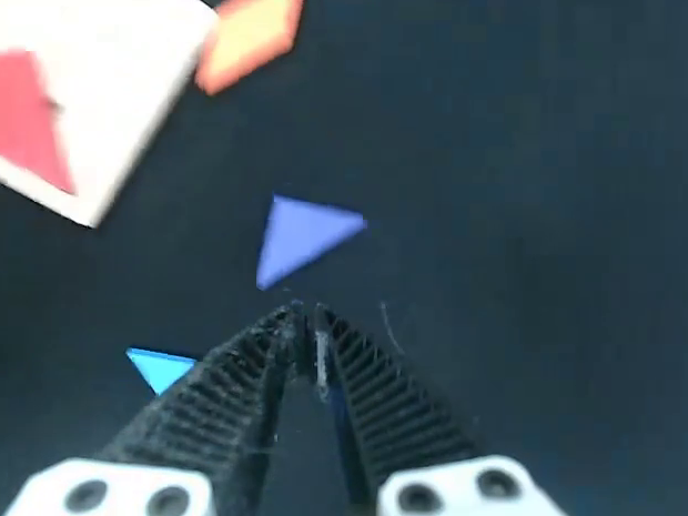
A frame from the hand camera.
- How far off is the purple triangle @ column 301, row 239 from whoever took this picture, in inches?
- 10.5 inches
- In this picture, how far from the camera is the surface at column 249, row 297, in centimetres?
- 26.6 centimetres
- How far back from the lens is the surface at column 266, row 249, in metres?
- 0.264 metres
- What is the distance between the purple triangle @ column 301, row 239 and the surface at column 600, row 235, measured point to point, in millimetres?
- 177 millimetres
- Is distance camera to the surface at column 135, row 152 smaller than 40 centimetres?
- yes
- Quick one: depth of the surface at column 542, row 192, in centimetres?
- 28.4 centimetres
